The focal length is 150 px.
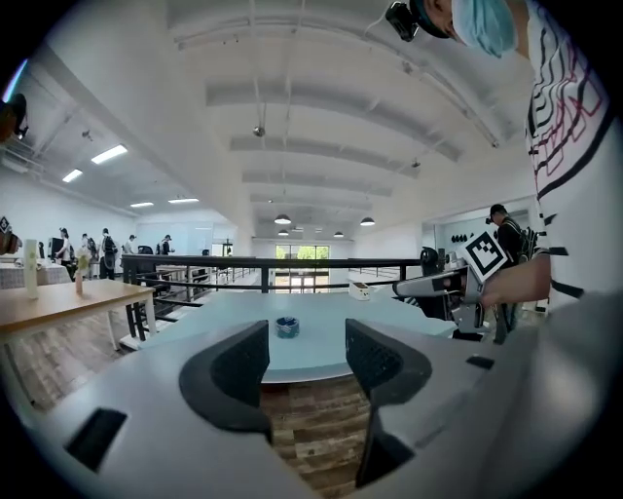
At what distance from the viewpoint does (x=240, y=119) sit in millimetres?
2278

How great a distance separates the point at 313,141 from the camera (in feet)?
10.624

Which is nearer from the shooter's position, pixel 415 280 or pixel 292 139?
pixel 415 280

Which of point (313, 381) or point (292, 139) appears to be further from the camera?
point (292, 139)

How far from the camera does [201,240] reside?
4.572 m

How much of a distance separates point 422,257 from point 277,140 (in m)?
3.935

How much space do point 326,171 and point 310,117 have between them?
2.104 m

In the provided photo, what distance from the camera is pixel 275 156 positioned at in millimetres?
3677

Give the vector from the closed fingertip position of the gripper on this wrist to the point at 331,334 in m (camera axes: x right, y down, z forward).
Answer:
(0.068, 0.266, 0.393)

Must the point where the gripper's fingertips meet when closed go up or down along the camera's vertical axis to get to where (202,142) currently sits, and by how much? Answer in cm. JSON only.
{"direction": "up", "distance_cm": 206.0}

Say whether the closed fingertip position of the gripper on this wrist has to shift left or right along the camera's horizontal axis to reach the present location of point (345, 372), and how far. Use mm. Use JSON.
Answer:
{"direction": "right", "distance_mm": 86}

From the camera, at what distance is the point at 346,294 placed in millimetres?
1086

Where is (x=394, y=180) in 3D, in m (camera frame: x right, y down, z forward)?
(3.077, -2.537, 4.711)

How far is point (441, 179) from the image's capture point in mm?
3361

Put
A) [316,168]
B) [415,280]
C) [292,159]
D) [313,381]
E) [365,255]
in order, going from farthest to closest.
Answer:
[365,255], [316,168], [292,159], [313,381], [415,280]

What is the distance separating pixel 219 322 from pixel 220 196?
368.9 centimetres

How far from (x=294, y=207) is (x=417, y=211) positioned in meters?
4.973

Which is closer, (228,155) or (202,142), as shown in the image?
(202,142)

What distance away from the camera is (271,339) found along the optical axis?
45.8 cm

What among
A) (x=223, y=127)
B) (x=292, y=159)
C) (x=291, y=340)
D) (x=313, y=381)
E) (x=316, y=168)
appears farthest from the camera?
(x=316, y=168)

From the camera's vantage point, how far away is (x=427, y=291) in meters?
0.197

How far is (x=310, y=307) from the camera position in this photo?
812 mm

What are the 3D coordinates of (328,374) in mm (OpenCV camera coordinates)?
(47, 338, 325)

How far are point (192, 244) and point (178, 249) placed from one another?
50.8 cm

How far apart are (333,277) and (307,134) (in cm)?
575.0

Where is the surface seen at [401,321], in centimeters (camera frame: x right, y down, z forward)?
(41.5, 32.9, 57.5)

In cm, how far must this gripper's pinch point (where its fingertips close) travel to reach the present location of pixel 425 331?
61.5
